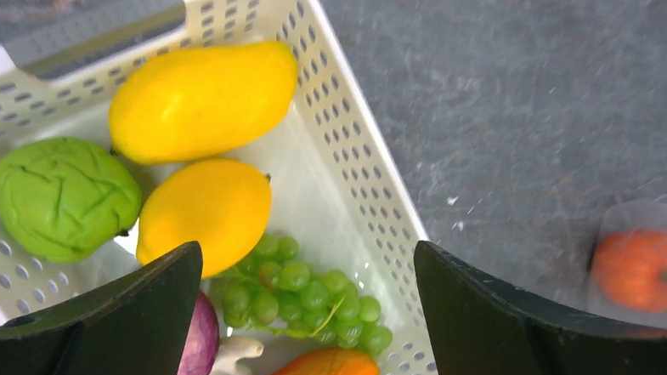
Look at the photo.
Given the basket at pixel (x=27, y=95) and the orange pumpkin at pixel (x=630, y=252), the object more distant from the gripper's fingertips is the orange pumpkin.
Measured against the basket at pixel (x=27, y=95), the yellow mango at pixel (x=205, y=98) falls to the right in the image.
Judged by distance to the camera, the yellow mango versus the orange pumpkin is closer.
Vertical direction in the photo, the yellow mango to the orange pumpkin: down.
